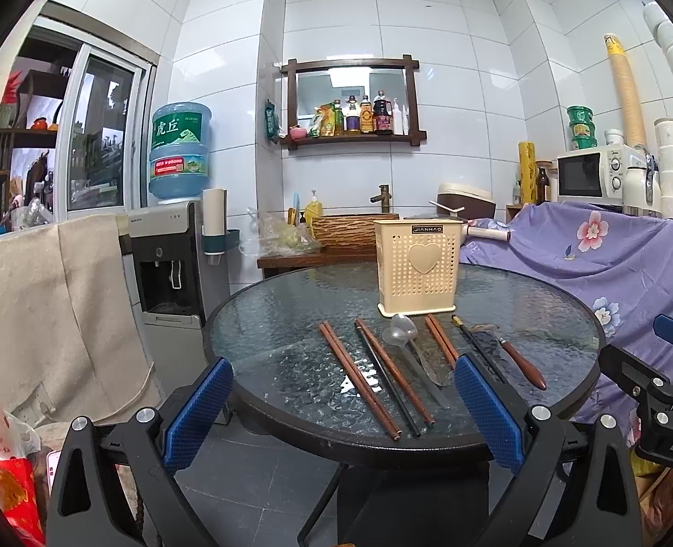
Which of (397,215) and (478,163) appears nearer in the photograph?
(397,215)

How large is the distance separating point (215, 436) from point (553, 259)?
1.539 m

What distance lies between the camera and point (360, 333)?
386 mm

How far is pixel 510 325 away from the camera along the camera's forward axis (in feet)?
1.210

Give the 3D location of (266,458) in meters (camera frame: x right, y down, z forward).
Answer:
(-0.283, 0.724, 0.887)

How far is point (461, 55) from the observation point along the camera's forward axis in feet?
3.803

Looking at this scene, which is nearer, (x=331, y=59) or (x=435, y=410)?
(x=435, y=410)

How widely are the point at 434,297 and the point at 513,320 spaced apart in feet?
0.482

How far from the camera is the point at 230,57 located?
3.028 ft

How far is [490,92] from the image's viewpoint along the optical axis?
3.950ft

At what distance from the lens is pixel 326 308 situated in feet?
1.649

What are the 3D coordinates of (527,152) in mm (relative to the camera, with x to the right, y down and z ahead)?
(1011, -650, 1111)

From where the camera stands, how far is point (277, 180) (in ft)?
4.450

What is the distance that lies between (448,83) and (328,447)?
1.746 meters

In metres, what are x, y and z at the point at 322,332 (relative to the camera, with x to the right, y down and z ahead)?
(-0.021, 0.087, 0.402)

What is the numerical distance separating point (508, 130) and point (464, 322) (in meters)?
1.508

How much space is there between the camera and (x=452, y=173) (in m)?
1.361

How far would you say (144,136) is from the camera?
89.5 cm

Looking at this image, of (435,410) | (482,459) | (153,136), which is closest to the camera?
(482,459)

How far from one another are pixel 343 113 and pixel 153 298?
1.258 meters

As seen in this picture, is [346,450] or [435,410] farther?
[435,410]

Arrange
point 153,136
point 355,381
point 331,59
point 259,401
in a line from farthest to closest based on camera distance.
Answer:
point 331,59 > point 153,136 > point 355,381 > point 259,401

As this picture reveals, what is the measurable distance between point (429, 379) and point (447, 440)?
0.091 meters
